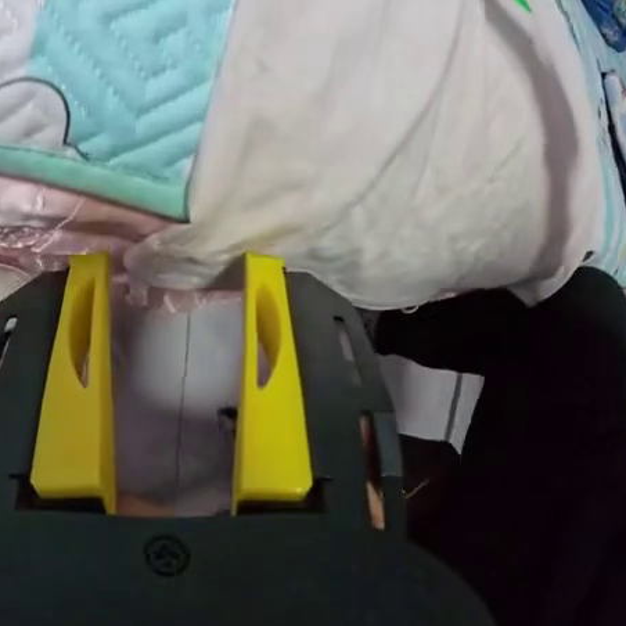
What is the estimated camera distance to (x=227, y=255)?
0.160 meters

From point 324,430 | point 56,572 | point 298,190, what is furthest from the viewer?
point 298,190

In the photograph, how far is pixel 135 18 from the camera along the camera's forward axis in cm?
8.8

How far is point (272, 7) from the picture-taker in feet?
0.376

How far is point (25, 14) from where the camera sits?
0.068 meters

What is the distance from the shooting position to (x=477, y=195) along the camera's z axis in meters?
0.248

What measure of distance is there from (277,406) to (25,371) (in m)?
0.055

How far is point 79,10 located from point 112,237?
92 mm

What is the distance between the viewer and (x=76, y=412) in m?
0.066

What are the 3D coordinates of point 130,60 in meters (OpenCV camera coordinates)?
(-0.051, -0.078, 0.094)

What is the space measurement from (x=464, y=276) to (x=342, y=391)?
9.43 inches

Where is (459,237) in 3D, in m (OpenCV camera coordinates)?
(0.100, -0.047, 0.259)

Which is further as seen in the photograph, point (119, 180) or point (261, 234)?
point (261, 234)

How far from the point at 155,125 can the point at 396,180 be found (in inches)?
4.80

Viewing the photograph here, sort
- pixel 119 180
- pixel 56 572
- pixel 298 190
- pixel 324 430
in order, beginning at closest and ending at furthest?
1. pixel 56 572
2. pixel 324 430
3. pixel 119 180
4. pixel 298 190

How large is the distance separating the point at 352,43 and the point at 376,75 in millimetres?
18

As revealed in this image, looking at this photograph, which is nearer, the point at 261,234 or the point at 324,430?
the point at 324,430

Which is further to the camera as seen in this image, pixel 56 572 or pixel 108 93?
pixel 108 93

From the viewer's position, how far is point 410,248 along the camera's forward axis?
23.5 centimetres

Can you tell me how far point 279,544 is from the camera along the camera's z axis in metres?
0.054

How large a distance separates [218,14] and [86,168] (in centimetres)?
7.1

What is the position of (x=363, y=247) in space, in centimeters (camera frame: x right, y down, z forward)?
(2.8, -3.4, 21.0)

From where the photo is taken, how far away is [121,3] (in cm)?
8.4
